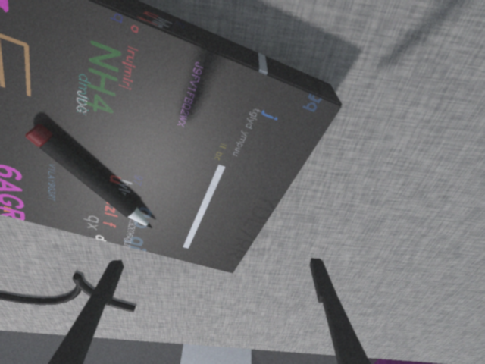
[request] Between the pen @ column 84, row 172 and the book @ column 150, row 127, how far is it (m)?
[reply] Approx. 0.047 metres
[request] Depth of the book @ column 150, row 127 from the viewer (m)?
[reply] Approx. 0.155 metres
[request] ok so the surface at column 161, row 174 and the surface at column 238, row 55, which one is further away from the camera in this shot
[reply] The surface at column 161, row 174
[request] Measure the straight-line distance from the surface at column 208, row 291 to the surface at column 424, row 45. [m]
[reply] Approx. 0.267 metres
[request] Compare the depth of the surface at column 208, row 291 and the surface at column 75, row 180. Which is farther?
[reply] The surface at column 208, row 291
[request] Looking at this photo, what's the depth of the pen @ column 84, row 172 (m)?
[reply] Approx. 0.164 metres
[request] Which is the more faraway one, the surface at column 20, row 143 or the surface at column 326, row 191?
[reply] The surface at column 326, row 191
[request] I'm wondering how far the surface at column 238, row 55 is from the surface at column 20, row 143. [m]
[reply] Approx. 0.128 metres
